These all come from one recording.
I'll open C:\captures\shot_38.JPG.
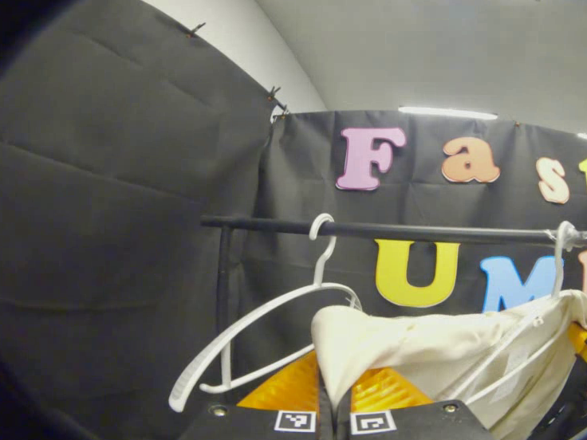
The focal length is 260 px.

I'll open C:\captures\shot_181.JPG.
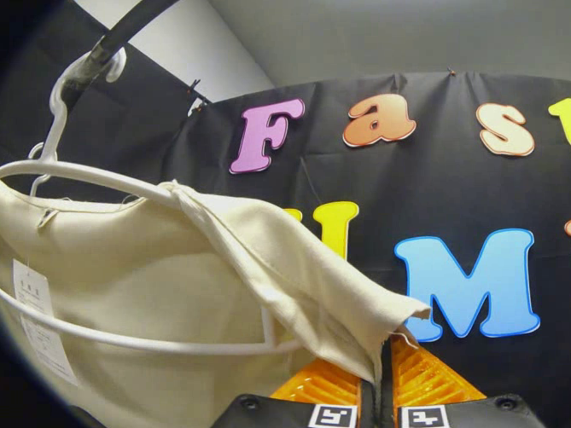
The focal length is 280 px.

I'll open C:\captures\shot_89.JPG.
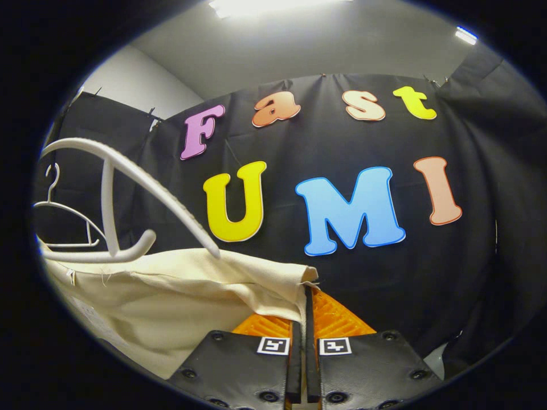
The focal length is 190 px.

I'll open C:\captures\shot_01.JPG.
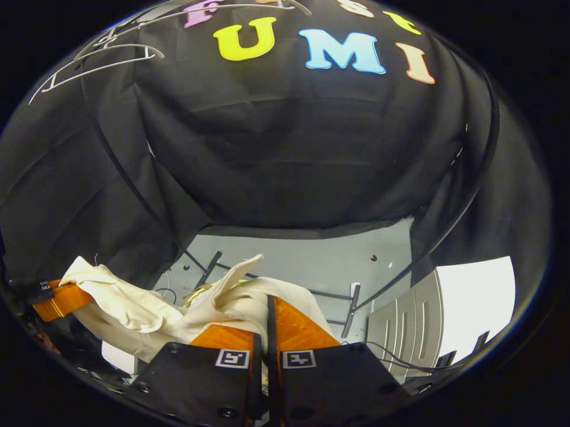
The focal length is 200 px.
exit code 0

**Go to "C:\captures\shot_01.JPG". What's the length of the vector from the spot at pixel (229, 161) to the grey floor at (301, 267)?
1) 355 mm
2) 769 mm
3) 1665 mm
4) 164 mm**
2)

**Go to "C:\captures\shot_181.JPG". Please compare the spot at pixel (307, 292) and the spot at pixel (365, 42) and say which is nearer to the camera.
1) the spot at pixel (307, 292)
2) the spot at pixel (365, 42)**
1)

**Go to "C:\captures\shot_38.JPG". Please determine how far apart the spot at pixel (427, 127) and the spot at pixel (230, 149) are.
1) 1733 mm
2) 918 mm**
2)

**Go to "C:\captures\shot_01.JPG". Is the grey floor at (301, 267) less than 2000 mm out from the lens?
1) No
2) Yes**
2)

